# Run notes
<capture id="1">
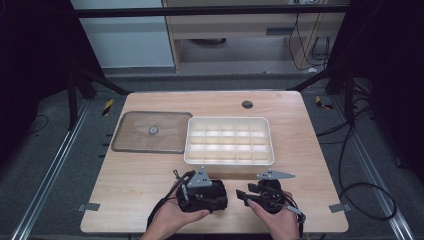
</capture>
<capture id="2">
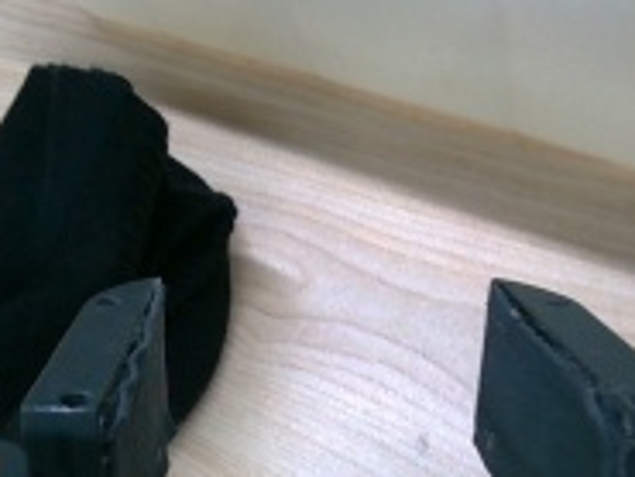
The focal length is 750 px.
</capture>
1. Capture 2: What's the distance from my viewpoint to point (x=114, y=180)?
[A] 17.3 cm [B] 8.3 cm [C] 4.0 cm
[A]
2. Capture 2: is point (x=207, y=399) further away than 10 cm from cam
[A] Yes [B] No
[A]
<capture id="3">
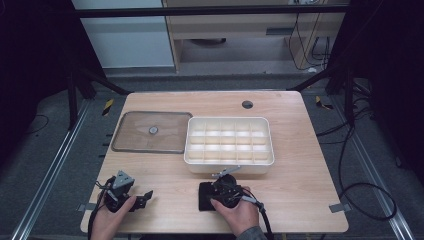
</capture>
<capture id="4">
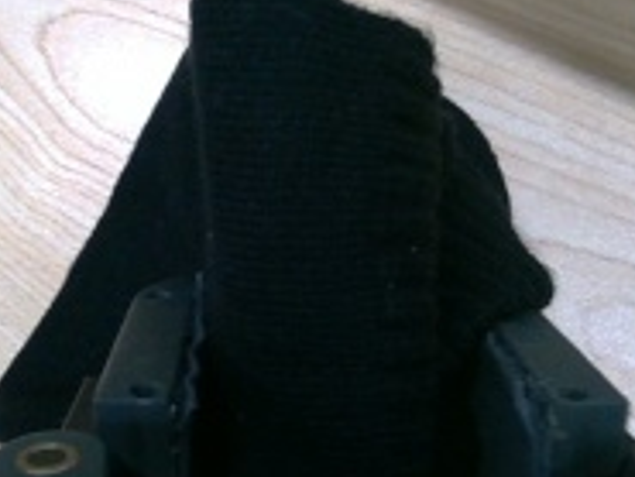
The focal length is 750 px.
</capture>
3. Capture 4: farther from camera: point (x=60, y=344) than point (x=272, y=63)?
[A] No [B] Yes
[B]
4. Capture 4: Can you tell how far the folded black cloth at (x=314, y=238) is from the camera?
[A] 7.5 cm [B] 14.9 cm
[A]
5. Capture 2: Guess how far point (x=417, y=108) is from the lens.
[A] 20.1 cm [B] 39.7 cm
[A]
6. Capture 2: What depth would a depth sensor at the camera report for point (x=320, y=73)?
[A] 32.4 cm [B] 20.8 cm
[B]
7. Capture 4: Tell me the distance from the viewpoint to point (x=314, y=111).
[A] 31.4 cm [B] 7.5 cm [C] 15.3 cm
[B]
